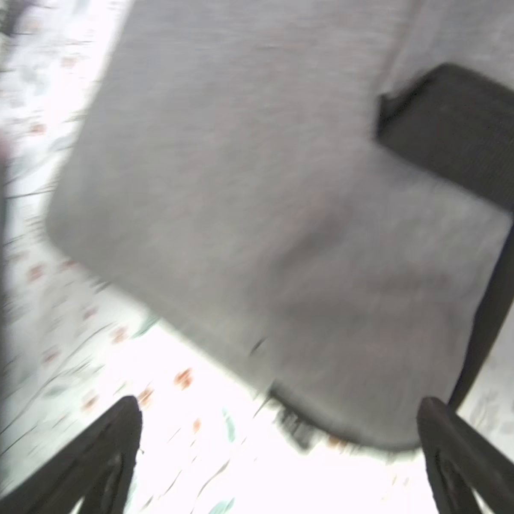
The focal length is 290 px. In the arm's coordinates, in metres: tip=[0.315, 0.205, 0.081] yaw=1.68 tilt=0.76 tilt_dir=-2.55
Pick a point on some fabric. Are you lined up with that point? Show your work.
Fabric: pixel (271, 229)
Spot straight below the gripper: (334, 376)
Error right in the image ≈ -0.023 m
Error up in the image ≈ 0.072 m
Image right, in the arm's axes = (cos(yaw), sin(yaw)) = (cos(1.68), sin(1.68)) = (-0.109, 0.994)
Image up, in the arm's axes = (-sin(yaw), cos(yaw)) = (-0.994, -0.109)
Move = error right · image right + error up · image up = -0.023 · (-0.109, 0.994) + 0.072 · (-0.994, -0.109) = (-0.069, -0.031) m
Goal = tip + move = (0.315, 0.205) + (-0.069, -0.031) = (0.246, 0.174) m
Distance to move = √((-0.069)² + (-0.031)²) = 0.076 m
Lined up (within 0.02 m)? 0.076 ≥ 0.02, so no
